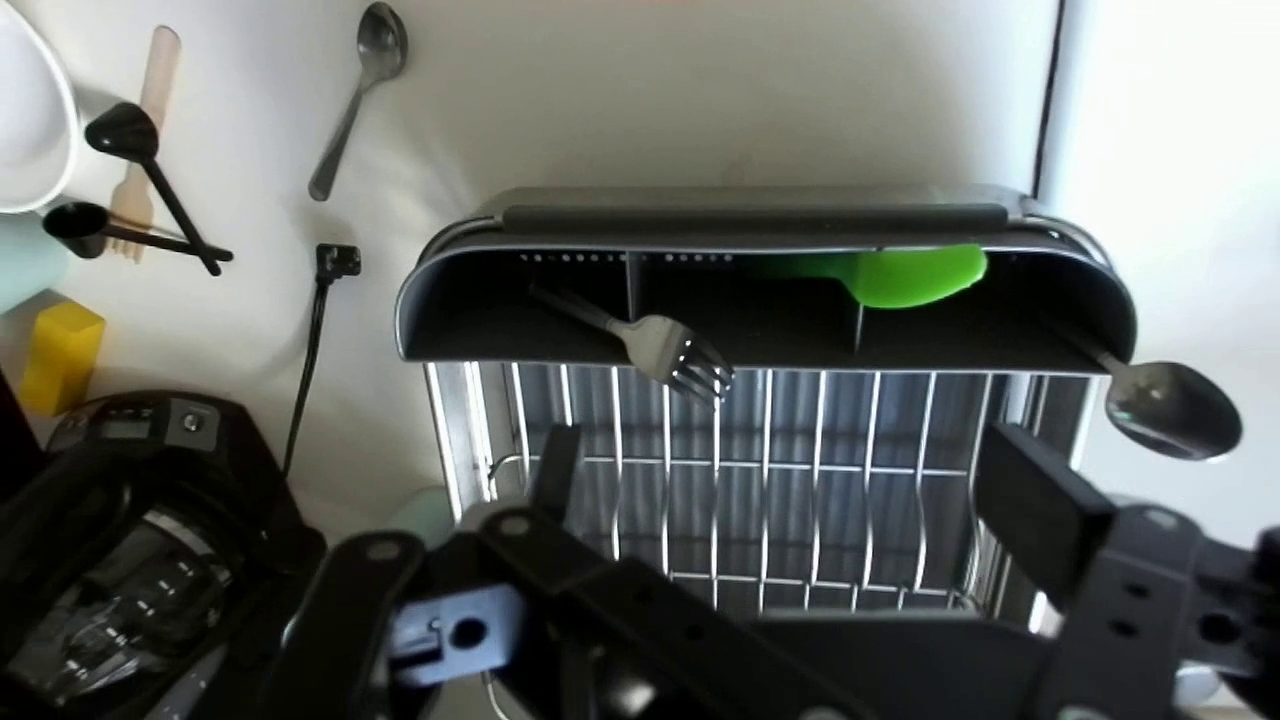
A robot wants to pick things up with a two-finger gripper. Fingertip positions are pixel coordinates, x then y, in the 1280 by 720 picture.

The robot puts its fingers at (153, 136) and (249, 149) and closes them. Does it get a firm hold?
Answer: No

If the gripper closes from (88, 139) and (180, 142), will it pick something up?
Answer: Yes

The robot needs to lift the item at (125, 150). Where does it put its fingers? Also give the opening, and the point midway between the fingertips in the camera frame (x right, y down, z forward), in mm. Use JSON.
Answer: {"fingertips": [[110, 170], [151, 89]], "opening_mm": 66, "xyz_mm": [-318, -145, 454]}

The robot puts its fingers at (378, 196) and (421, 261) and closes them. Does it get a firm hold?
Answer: No

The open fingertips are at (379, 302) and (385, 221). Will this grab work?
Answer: No

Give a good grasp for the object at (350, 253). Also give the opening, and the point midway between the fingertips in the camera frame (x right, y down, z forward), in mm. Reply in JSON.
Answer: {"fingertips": [[327, 221], [371, 283]], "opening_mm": 46, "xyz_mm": [-190, -72, 471]}

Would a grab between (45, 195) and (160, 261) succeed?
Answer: Yes

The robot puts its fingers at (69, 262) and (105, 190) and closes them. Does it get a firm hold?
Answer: No

